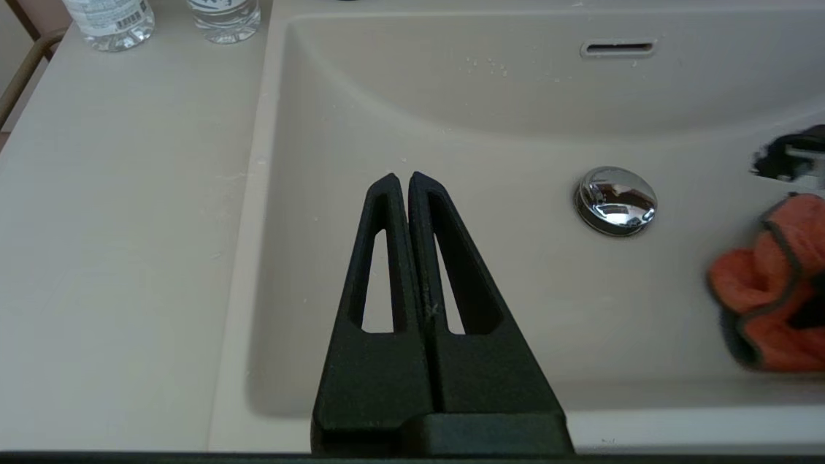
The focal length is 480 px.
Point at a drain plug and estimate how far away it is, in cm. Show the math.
Position in the image: (615, 200)
Edge pixels: (579, 182), (650, 221)
Size in pixels = sqrt((650 - 579)^2 + (221 - 182)^2) = 81 px
Actual size ≈ 6.8 cm
Depth = focal length * actual size / size in pixels = 480 * 6.8 / 81 = 40.3 cm
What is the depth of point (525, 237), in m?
0.419
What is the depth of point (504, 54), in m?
0.422
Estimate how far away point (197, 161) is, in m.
0.385
